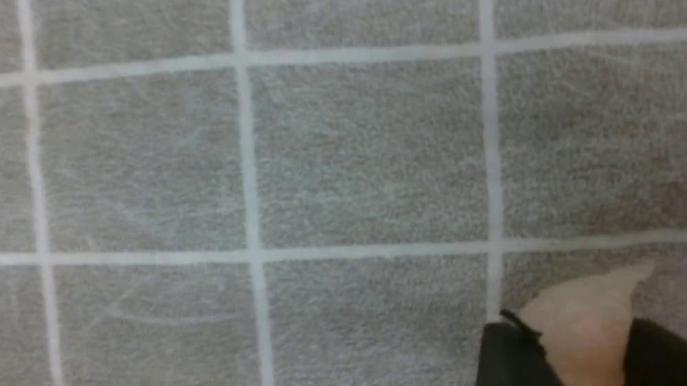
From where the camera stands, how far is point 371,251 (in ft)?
0.416

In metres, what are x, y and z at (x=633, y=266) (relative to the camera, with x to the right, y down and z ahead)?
(0.057, 0.015, 0.124)

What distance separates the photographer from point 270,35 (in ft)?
0.409

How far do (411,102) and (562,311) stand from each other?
0.163 ft

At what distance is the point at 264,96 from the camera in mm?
126

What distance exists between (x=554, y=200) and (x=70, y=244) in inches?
3.97

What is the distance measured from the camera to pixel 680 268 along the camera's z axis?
4.88 inches

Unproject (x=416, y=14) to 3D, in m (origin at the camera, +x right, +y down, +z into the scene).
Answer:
(0.014, -0.035, 0.123)

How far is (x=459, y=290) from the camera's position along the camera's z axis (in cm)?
12.7

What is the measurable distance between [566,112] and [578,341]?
44 millimetres

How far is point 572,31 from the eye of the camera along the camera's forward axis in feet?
0.399

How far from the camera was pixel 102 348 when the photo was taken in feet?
0.435

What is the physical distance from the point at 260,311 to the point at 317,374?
18 mm

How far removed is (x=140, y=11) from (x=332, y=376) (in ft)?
0.278

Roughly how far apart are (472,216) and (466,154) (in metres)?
0.012

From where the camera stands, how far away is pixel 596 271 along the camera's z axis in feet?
0.409

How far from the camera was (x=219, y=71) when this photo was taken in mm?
126

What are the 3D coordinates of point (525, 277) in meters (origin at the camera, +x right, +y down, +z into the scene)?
(0.037, 0.017, 0.126)
